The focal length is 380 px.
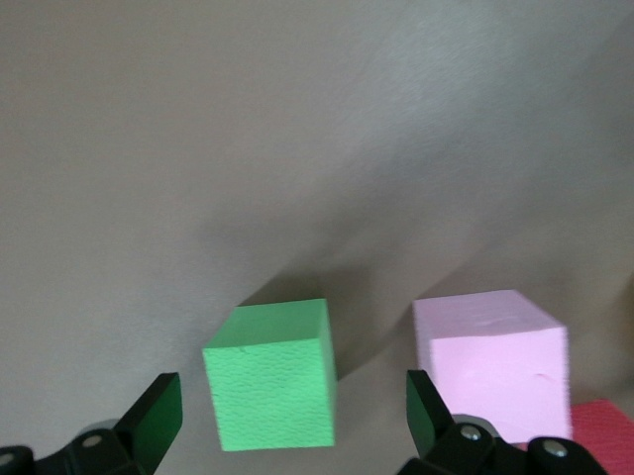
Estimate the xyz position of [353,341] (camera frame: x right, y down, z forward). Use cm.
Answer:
(2.2, 6.7, 25.0)

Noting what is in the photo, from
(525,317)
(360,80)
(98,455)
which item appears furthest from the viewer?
(360,80)

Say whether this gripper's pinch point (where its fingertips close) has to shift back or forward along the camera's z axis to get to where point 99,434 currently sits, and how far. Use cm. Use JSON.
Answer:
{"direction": "back", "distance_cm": 5.9}

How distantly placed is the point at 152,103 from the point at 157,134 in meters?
0.02

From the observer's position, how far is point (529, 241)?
0.756ft

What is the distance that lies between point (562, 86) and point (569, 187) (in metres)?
0.06

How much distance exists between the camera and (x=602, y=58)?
21.1 cm

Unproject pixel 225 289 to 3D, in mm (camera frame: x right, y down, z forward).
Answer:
(-62, 33, 252)

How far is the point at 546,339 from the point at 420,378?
0.08 m

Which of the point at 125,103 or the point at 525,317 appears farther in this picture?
the point at 125,103

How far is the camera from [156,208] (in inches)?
9.74

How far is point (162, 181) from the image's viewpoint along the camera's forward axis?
0.24 metres

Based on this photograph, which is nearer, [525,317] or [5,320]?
[525,317]

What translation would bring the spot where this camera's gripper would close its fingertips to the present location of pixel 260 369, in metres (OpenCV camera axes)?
(-0.019, 0.007, 0.031)

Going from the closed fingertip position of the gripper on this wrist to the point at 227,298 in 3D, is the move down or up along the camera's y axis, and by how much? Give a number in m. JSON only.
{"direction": "up", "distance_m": 0.021}

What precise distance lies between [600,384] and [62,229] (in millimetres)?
366

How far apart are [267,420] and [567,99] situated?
242mm

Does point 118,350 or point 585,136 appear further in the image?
point 118,350

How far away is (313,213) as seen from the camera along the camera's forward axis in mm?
239

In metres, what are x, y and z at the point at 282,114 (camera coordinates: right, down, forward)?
(-0.022, -0.075, 0.231)

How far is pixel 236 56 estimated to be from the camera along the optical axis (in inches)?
8.98

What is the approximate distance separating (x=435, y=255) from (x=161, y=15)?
221mm

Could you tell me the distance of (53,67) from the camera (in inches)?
9.41

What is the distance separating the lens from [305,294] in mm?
248

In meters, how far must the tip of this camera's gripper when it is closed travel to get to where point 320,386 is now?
0.04

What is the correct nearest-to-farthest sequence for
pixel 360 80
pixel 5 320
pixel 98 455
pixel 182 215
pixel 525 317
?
1. pixel 98 455
2. pixel 525 317
3. pixel 360 80
4. pixel 182 215
5. pixel 5 320

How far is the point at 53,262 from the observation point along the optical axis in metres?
0.26
